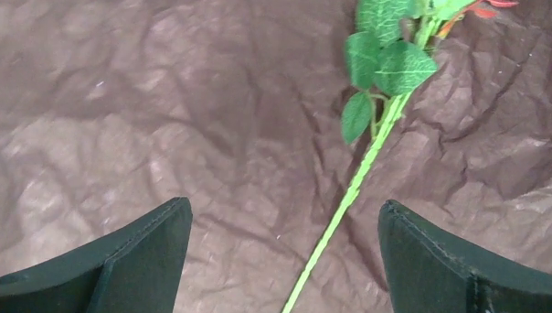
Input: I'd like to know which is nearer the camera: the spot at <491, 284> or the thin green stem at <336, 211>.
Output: the spot at <491, 284>
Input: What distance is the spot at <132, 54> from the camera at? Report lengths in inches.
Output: 10.0 in
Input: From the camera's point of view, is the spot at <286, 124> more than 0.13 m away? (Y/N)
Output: Y
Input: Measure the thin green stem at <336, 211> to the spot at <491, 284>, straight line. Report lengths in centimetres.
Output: 18.6 cm
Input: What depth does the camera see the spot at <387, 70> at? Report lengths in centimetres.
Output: 22.6 cm
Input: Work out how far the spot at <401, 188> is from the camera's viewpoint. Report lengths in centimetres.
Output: 25.4 cm
